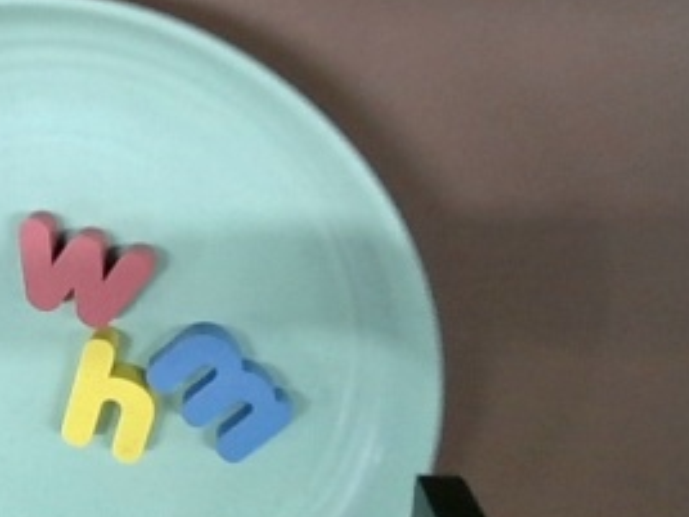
(1) What distance separates the green plate at (x=24, y=70) from the camera?
Solution: I'd say 24.0 cm.
(2) Say how far the green plate at (x=24, y=70) is from the spot at (x=276, y=3).
Solution: Best guess: 6.6 cm.
(3) Depth to the spot at (x=276, y=3), please.
Solution: The camera is 24.4 cm from the spot at (x=276, y=3).
(4) Depth check: which is nearer the camera, the spot at (x=566, y=456) or the spot at (x=122, y=34)?
Solution: It's the spot at (x=122, y=34).
